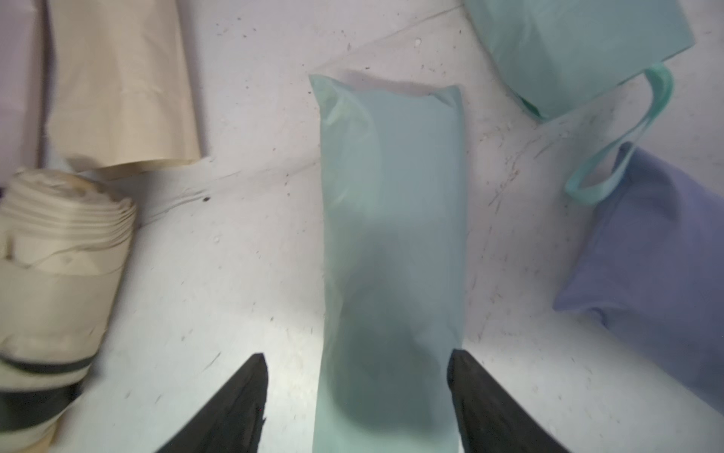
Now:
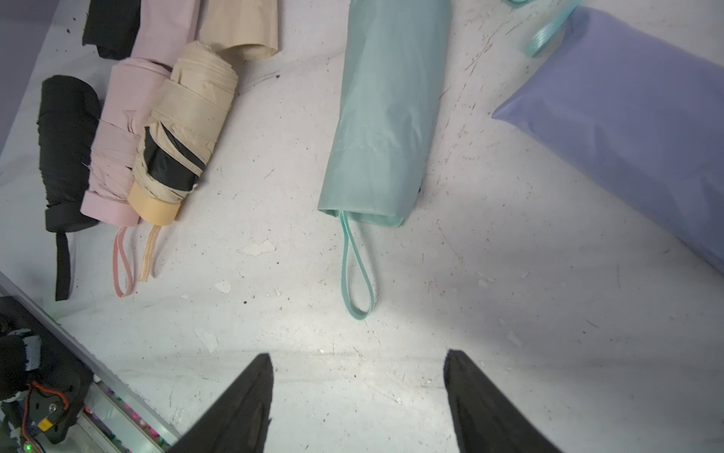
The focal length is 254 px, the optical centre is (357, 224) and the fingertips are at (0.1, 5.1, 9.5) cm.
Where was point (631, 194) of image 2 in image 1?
out of view
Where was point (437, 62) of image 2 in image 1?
[463, 213]
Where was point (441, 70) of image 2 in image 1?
[463, 216]
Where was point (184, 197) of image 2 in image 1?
[60, 417]
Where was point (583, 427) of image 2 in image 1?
out of view
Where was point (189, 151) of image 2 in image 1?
[55, 364]
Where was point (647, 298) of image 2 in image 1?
out of view
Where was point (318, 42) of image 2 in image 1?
[268, 148]
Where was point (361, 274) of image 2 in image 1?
out of view
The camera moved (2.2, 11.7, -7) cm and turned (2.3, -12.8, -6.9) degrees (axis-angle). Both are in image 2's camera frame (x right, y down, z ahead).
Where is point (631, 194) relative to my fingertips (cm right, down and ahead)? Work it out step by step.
Same point in image 1: out of view, so can't triangulate
Depth by eye ≈ 13.7 cm
Right of the camera = (x - centre x) * depth / focal length = (631 - 357) * 13.7 / 254 = 14.8 cm
Down from the camera = (y - centre y) * depth / focal length = (194 - 224) * 13.7 / 254 = -1.6 cm
From the fingertips = (right, down, depth) - fingertips = (14.8, -1.6, 13.7) - (0.1, 5.1, 9.5) = (14.7, -6.7, 4.2) cm
Would closing now pinch that exact spot? no
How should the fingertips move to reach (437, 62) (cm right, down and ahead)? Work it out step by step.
Same point in image 1: (463, 213)
Lens distortion: small
Corrected for the turn = (463, 213) rotated by (-2.3, 12.8, 6.9) degrees = (538, 241)
Shift in y = 241 - 62 = 179 px
Pixels from centre = 241 - 224 = 17 px
Depth = (focal length * move down - pixels from centre * move ahead) / shift = (254 * 11.7 - 17 * (-7)) / 179 = (2971.8 - (-119)) / 179 = 3090.8 / 179 = 17.3 cm
Right of the camera ≈ 5.5 cm
Down from the camera ≈ -10.3 cm
From the fingertips = (right, down, depth) - fingertips = (5.5, -10.3, 17.3) - (0.1, 5.1, 9.5) = (5.4, -15.4, 7.8) cm
Would closing now pinch that exact spot? no
